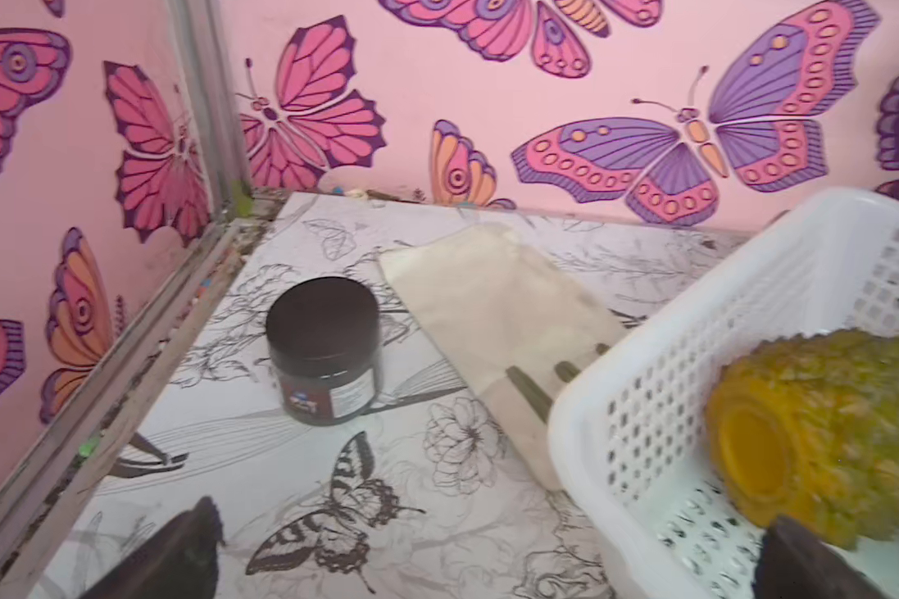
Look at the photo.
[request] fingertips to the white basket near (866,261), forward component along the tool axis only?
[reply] 300 millimetres
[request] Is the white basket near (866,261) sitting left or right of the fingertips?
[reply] right
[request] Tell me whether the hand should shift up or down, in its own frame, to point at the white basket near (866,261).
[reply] down
